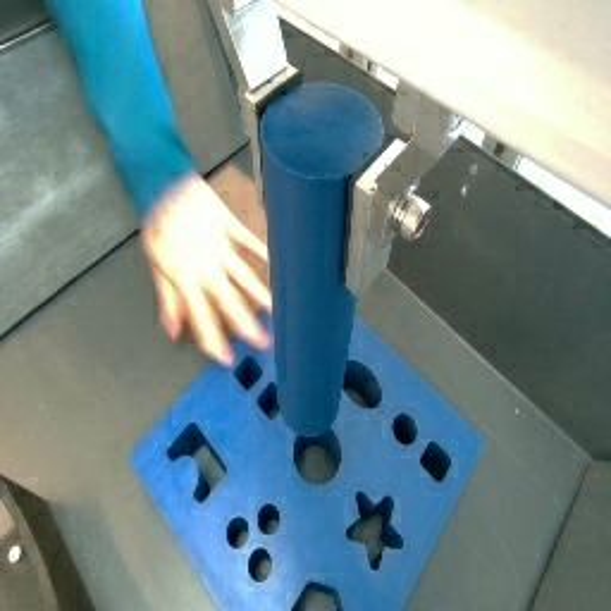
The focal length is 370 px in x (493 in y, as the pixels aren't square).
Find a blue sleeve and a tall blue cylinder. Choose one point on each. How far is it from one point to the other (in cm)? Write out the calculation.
Blue sleeve: at (108, 41), depth ≈ 35.1 cm
Tall blue cylinder: at (316, 137), depth ≈ 11.8 cm
Difference across the image ≈ 23.8 cm
Depth difference = 35.1 - 11.8 = 23.3 cm
Straight-line distance = √(difference across the image² + depth difference²) = √(23.8² + 23.3²) = 33.3 cm
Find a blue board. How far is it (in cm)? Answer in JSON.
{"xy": [215, 449], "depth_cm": 33.0}
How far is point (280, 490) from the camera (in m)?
0.314
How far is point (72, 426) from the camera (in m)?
0.389
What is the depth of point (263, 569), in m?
0.314
